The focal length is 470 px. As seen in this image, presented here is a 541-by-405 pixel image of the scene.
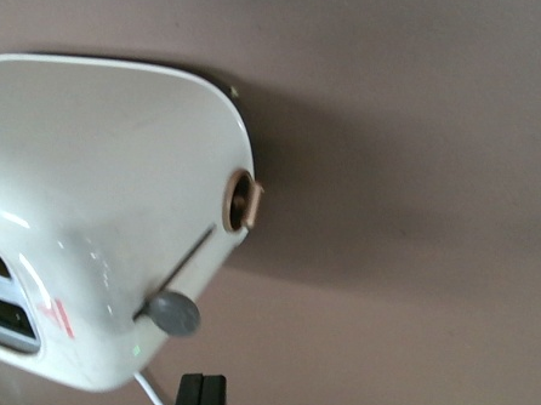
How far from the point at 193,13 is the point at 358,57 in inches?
3.99

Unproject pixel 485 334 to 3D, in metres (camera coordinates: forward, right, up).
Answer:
(0.323, 0.146, -0.090)

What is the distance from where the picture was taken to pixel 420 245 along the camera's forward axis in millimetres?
307

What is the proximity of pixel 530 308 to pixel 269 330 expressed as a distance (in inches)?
7.67

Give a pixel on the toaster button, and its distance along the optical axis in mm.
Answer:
[174,313], 197 mm

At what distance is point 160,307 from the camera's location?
198mm

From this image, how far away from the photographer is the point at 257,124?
30.5 centimetres

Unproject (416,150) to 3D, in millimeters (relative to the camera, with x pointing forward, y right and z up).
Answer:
(278, 84, 29)

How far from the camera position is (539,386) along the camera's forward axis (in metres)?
0.33

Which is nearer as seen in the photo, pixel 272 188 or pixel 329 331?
pixel 272 188

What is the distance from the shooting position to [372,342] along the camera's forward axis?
1.190ft

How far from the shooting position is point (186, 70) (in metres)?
0.30

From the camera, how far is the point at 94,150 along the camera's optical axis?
0.20 meters

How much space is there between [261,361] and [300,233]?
155mm

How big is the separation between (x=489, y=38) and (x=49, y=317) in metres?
0.25

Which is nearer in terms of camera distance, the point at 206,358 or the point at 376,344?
the point at 376,344

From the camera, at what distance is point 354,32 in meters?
0.26

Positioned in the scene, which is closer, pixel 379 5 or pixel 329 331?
pixel 379 5
